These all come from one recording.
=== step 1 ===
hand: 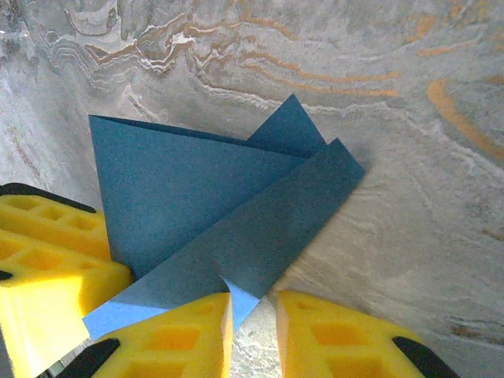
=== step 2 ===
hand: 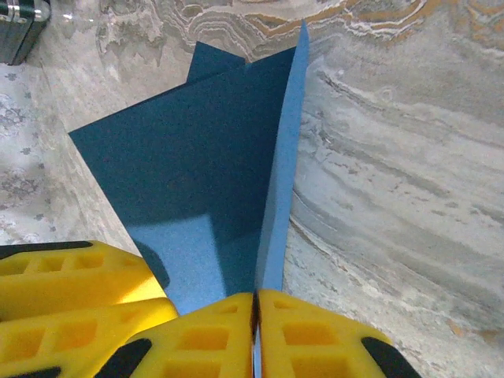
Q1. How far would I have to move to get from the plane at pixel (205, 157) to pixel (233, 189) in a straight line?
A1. 1.6 cm

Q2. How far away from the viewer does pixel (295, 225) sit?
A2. 12.5 cm

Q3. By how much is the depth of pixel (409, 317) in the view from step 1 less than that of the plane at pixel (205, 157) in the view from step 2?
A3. 4.0 cm

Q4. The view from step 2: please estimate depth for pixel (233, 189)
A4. 11.6 cm

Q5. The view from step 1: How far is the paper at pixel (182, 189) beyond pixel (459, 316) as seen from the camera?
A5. 2.9 cm

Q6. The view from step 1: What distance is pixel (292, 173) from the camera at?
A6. 7.3 cm

